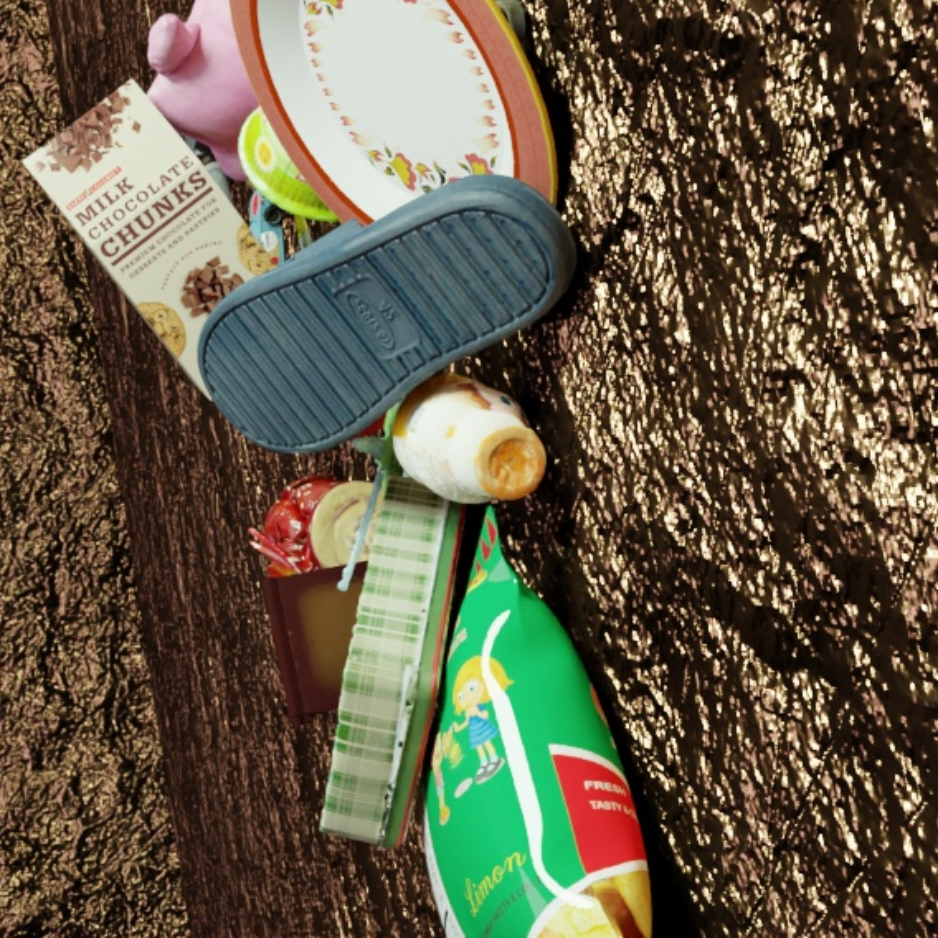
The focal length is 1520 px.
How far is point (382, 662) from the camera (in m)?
0.807
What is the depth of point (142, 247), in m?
1.033
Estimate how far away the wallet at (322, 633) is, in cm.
94.8
